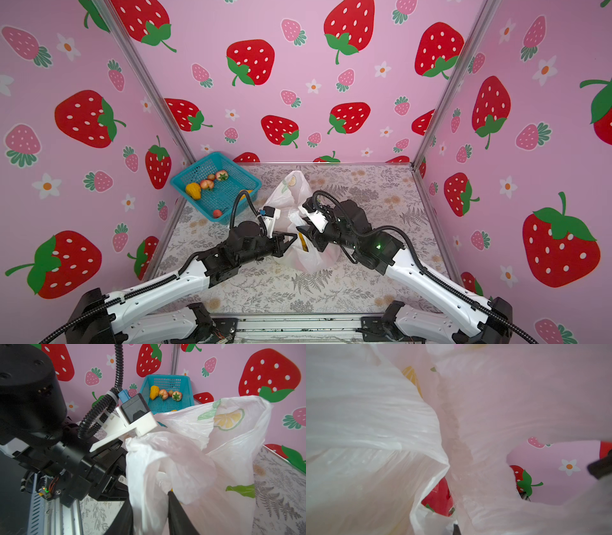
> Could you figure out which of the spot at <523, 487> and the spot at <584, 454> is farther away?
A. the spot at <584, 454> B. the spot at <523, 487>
B
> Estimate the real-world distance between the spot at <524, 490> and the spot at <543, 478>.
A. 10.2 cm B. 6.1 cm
A
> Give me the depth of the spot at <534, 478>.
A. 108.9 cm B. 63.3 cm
B
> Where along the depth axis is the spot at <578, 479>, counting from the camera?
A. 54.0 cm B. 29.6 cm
A
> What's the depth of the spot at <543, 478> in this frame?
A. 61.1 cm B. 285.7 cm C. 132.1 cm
A
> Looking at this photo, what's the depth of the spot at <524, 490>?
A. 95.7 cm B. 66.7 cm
B
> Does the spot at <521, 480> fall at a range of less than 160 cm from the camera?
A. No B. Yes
B
